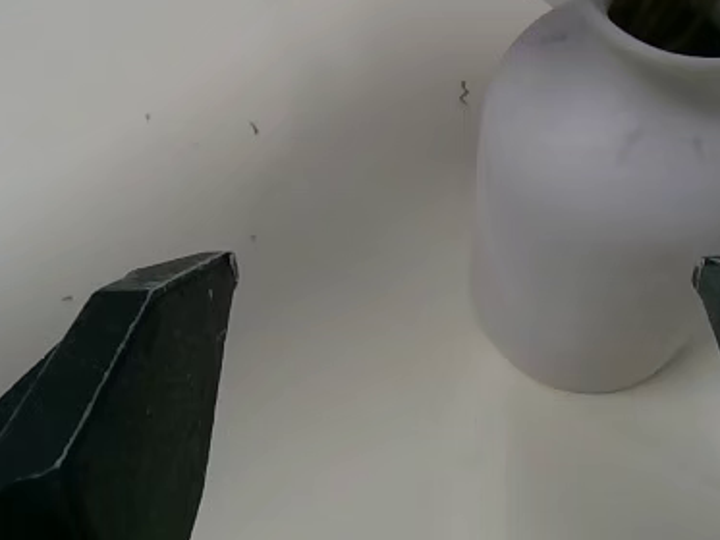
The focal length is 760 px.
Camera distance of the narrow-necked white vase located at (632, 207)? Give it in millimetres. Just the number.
172
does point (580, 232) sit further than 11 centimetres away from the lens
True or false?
true
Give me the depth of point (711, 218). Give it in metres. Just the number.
0.173
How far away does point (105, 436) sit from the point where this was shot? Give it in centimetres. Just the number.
6.6
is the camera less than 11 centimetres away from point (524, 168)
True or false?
false
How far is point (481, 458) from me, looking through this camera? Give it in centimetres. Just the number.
25.0
